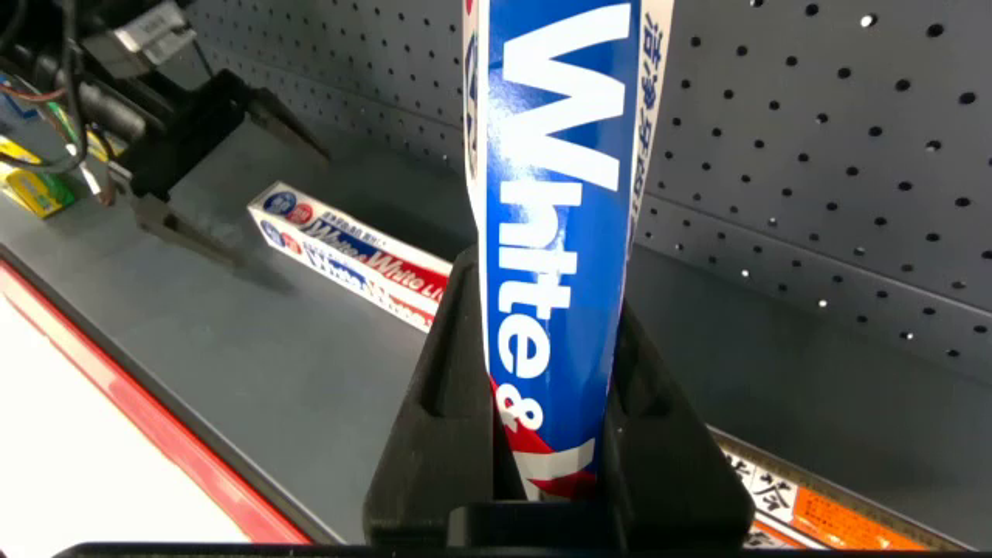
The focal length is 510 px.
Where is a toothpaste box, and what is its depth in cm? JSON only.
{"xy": [377, 265], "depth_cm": 33.1}
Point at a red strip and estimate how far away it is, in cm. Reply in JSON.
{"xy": [259, 520], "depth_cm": 28.5}
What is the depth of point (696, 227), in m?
0.338
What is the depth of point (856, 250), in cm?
29.0
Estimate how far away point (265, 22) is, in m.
0.461
